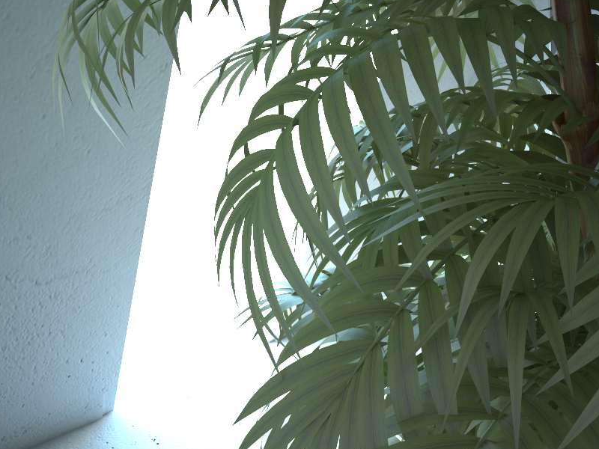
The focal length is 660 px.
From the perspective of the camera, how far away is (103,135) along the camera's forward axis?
1.38m

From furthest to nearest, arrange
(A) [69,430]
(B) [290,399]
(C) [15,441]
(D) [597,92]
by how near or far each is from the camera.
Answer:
(A) [69,430] → (C) [15,441] → (D) [597,92] → (B) [290,399]

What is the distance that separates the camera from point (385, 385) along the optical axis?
0.68 meters

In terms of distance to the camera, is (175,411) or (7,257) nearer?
(7,257)

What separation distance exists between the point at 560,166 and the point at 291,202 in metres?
0.18

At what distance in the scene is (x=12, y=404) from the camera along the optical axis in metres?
1.91

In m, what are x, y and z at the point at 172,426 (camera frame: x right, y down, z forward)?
(-0.42, 0.67, 2.19)

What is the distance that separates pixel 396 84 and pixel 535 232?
11 centimetres

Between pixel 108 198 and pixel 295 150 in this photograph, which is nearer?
pixel 108 198

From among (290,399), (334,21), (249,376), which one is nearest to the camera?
(290,399)

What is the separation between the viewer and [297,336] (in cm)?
41

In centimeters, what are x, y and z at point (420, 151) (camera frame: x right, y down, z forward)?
(10, -6, 53)

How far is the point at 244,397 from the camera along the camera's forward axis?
2318 mm

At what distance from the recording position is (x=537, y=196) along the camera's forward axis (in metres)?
0.37

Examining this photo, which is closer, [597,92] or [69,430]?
[597,92]

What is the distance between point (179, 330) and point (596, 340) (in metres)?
2.60

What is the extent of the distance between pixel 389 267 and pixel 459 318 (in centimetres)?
8

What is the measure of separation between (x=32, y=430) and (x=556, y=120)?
2023 mm

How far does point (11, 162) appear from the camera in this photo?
4.23 ft

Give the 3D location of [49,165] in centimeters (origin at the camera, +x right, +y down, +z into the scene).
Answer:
(-51, -12, 135)

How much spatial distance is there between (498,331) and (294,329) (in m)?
0.37

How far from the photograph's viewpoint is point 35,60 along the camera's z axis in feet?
3.81

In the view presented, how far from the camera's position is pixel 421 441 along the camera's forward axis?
1.14ft
